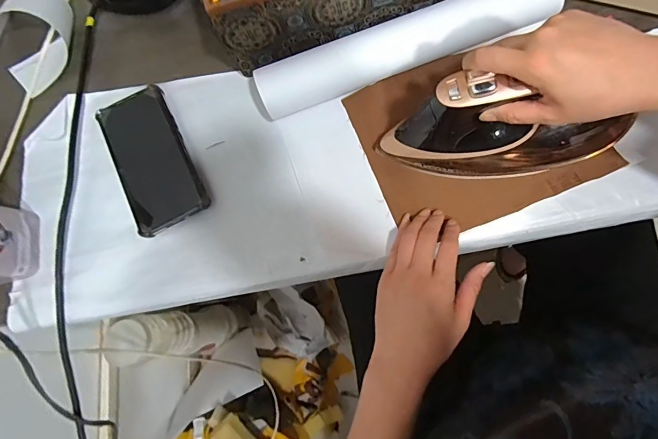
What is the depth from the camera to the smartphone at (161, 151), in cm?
46.4
